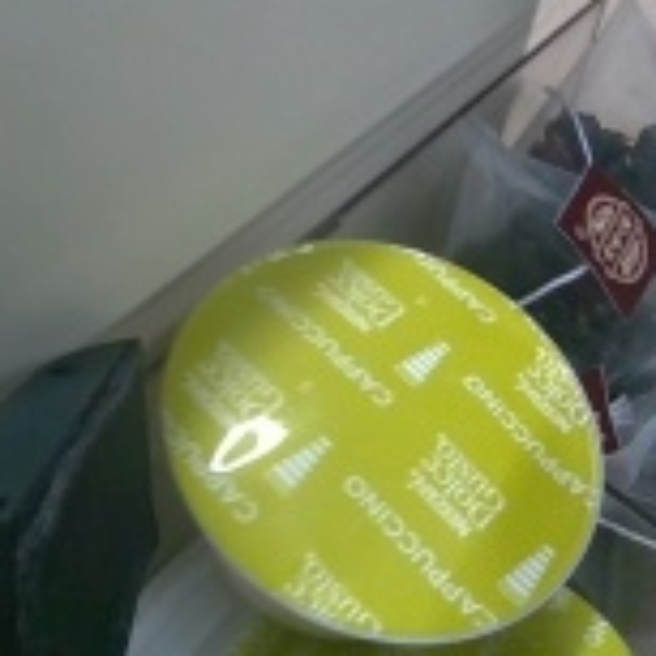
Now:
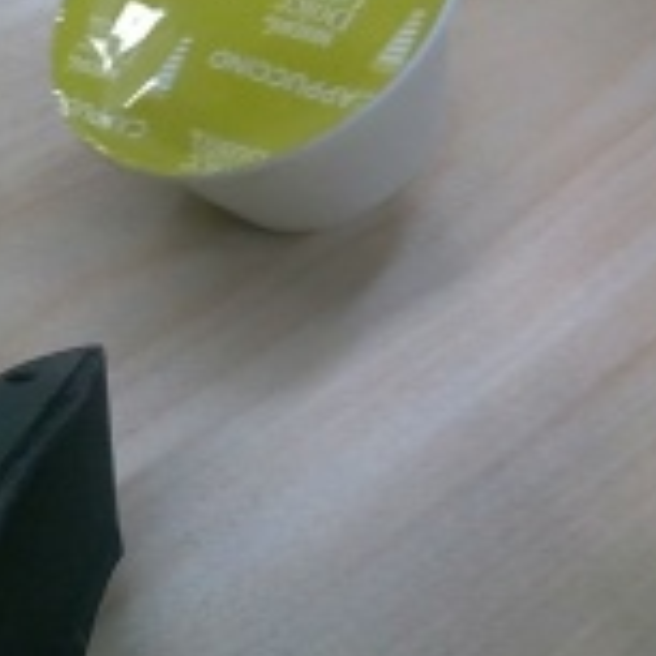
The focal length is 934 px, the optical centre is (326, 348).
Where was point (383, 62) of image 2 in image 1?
moved
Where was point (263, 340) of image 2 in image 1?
out of view
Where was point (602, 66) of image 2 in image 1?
out of view
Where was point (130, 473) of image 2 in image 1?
out of view
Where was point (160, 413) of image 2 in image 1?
out of view
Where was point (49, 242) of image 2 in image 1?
out of view
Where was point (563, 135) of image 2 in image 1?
out of view
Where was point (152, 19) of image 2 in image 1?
moved
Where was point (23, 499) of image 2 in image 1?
on the gripper
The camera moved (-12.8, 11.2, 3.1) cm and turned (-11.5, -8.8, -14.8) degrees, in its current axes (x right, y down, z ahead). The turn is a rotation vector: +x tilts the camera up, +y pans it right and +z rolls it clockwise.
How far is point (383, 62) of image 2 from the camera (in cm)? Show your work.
In image 1: it moved, so can't triangulate
Depth by eye: about 11.1 cm
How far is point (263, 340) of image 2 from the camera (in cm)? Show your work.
In image 1: out of view, so can't triangulate
Depth by eye: about 13.0 cm
